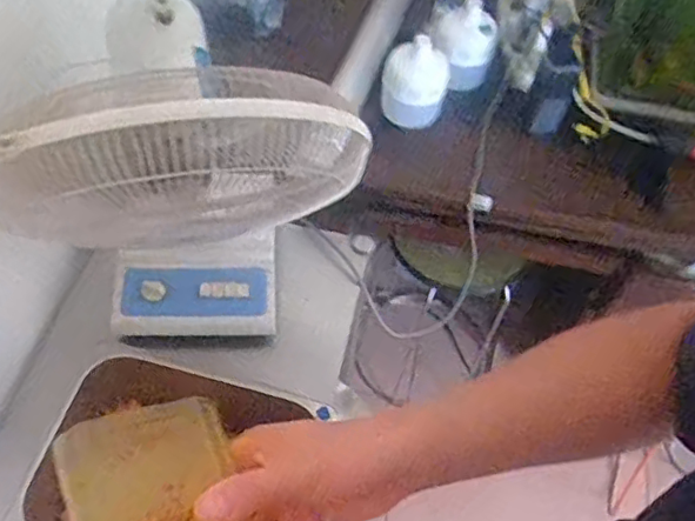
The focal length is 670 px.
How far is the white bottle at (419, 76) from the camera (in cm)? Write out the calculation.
Edge pixels: (418, 34), (418, 130)
Actual size ≈ 15.4 cm
Size in the image = 130 - 34 = 96 px
Depth = focal length * actual size / size in the image = 670 * 15.4 / 96 = 107.5 cm
